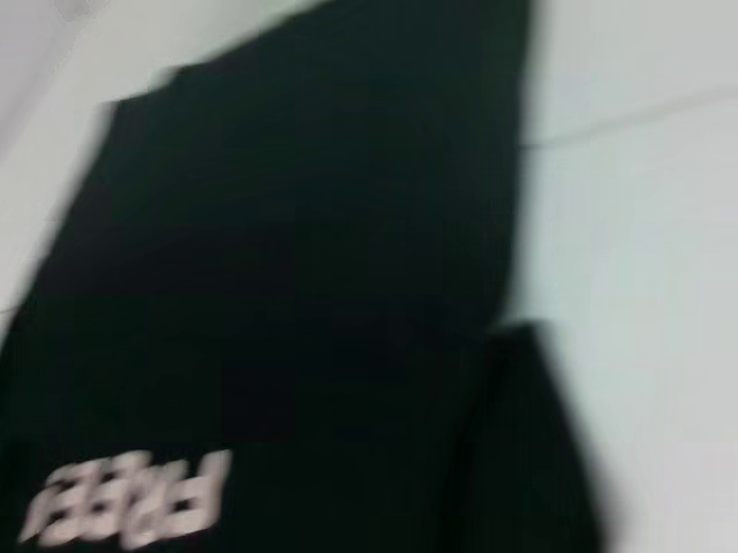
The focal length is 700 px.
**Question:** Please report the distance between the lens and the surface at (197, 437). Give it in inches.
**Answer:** 17.0 inches.

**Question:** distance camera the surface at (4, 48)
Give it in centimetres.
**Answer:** 104.8 centimetres.

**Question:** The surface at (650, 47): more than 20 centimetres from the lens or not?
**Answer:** Yes.

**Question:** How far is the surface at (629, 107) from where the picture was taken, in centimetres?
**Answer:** 38.1 centimetres.

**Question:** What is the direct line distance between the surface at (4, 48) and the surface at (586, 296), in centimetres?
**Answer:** 103.0 centimetres.

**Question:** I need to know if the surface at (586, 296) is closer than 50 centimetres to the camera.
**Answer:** Yes.

